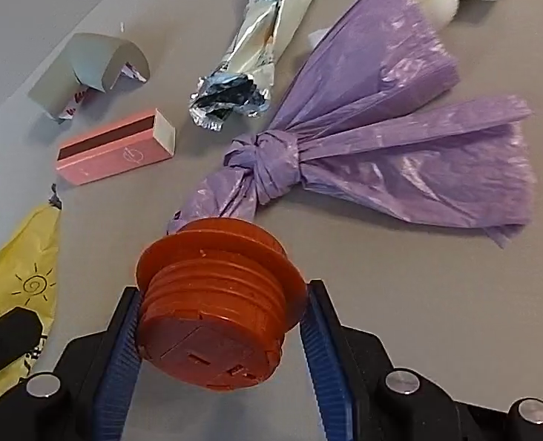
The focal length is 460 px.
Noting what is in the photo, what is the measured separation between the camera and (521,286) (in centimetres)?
14.1

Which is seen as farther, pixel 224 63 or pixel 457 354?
pixel 224 63

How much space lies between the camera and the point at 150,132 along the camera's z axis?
209 mm

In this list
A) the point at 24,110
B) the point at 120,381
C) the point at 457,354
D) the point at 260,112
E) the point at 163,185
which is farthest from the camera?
the point at 24,110

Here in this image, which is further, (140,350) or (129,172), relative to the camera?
(129,172)

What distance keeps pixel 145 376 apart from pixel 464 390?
12.5 cm

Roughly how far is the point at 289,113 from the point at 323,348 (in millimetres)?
118

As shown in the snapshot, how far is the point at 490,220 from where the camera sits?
0.499 ft

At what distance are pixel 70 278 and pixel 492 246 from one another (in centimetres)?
19.5

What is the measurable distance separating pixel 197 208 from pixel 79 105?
5.73 inches

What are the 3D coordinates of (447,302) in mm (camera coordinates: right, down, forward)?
(62, 29, 150)

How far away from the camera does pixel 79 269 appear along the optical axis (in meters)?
0.216

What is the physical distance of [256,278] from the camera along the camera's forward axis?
105 millimetres

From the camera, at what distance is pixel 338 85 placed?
7.00 inches

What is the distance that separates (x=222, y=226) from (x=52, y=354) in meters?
0.147

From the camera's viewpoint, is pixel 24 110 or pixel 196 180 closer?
pixel 196 180

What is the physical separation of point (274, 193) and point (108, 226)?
9.3cm

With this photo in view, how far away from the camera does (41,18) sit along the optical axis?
30.1 cm

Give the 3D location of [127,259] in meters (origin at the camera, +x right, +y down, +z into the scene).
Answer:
(-0.068, 0.019, 0.207)

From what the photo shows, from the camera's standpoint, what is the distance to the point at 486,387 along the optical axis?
0.133 m

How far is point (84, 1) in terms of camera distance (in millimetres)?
318

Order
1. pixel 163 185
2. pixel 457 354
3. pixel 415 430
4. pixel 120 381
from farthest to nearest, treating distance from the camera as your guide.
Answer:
pixel 163 185 → pixel 457 354 → pixel 120 381 → pixel 415 430

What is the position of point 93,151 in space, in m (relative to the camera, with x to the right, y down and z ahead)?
(-0.092, -0.035, 0.220)
